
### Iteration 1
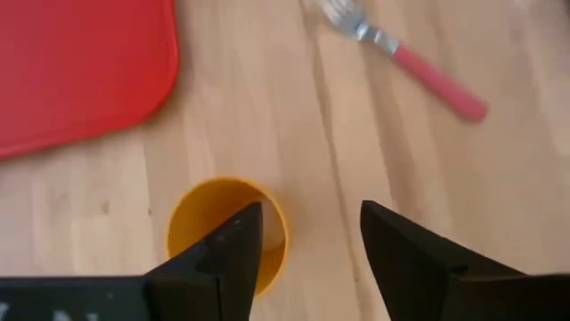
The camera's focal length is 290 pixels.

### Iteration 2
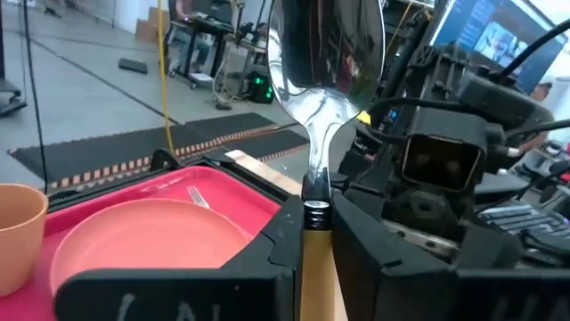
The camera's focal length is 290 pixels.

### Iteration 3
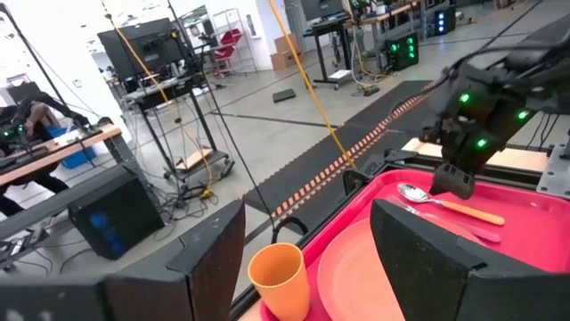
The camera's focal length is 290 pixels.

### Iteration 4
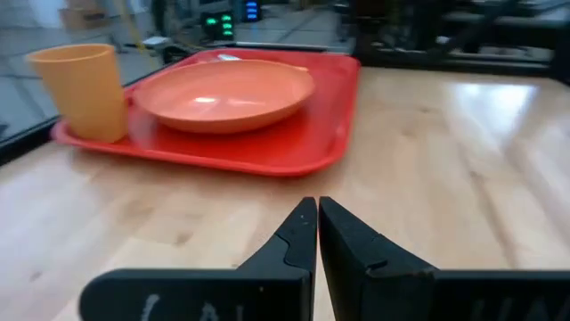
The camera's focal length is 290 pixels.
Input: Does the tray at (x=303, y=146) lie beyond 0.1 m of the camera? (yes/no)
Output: yes
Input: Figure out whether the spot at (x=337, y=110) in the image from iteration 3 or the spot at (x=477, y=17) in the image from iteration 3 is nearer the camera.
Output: the spot at (x=337, y=110) in the image from iteration 3
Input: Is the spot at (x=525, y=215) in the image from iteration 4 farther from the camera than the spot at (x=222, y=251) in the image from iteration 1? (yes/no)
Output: yes
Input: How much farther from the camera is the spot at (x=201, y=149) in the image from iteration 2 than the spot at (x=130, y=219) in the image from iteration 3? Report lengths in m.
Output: 0.376 m
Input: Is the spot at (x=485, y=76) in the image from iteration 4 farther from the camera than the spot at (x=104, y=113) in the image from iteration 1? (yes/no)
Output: yes
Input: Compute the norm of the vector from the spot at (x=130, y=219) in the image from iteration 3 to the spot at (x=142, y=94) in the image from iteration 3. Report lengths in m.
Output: 1.026 m
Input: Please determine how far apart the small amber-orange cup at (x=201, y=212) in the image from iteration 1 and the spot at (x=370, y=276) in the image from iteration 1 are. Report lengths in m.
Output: 0.159 m
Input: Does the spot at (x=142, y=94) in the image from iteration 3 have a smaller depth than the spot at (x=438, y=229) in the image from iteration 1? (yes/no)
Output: no
